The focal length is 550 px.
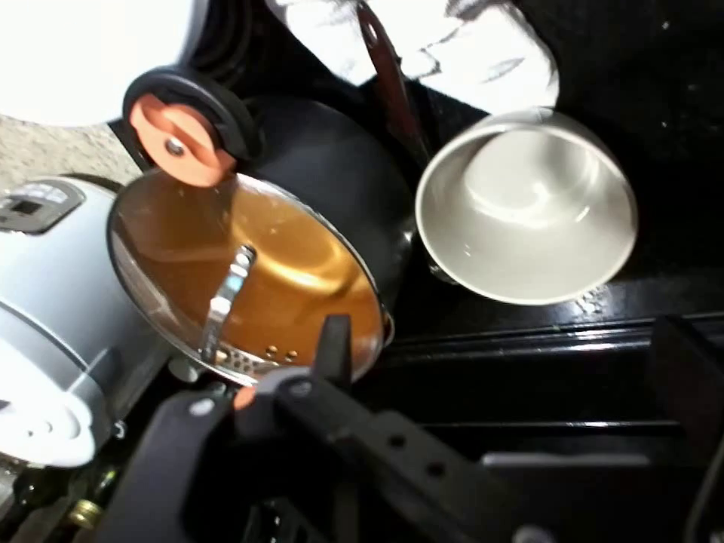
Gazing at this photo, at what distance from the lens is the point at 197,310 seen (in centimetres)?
51.8

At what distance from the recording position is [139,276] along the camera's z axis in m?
0.482

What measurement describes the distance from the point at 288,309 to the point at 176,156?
264mm

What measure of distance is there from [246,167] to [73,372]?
0.323m

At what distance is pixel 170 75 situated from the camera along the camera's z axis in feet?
1.038

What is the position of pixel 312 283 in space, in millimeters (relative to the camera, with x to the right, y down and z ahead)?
(-52, 12, 595)

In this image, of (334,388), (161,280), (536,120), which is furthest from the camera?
(161,280)

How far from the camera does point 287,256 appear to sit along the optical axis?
0.581 metres

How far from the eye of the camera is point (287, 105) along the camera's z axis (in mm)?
445

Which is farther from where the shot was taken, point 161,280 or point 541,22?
point 161,280

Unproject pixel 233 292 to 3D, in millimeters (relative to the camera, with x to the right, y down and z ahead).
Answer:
(-93, 15, 408)

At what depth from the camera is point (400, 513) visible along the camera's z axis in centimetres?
8.5

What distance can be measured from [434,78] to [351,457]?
37.6 cm

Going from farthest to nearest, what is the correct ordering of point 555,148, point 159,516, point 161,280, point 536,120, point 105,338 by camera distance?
point 105,338 → point 161,280 → point 555,148 → point 536,120 → point 159,516

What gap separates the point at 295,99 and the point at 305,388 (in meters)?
0.382

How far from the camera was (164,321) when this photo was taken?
49.9 centimetres

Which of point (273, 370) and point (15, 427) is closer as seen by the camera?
point (273, 370)

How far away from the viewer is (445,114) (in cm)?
44.5

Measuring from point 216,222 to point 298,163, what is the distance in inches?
7.65

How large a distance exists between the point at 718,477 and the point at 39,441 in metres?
0.694

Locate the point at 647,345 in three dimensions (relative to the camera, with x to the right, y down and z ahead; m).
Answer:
(0.274, 0.071, 0.516)

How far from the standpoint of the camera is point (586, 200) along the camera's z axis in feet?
1.425

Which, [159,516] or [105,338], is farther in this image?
[105,338]
